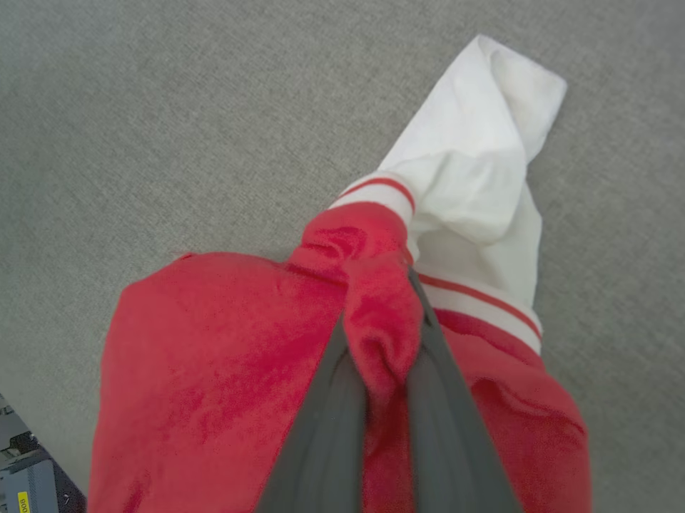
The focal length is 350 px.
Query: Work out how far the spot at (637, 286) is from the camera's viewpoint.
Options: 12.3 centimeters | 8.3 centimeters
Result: 12.3 centimeters
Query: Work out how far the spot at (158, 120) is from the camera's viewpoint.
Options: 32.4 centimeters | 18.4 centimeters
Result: 18.4 centimeters
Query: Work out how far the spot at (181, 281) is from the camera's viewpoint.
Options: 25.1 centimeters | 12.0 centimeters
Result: 12.0 centimeters
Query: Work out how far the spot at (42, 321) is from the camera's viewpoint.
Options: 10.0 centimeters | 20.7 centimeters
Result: 20.7 centimeters
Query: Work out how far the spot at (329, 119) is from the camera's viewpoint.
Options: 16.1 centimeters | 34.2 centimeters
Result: 16.1 centimeters
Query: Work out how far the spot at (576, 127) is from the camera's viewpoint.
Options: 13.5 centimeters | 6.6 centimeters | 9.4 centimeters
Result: 13.5 centimeters
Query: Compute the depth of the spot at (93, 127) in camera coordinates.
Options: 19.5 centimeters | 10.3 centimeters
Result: 19.5 centimeters
